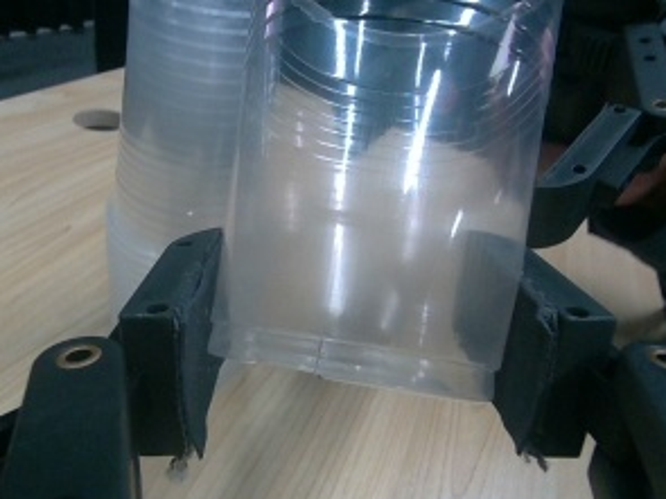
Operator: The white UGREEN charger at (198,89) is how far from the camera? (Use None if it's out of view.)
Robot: None
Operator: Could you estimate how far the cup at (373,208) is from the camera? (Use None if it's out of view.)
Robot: About 8.2 centimetres from the camera.
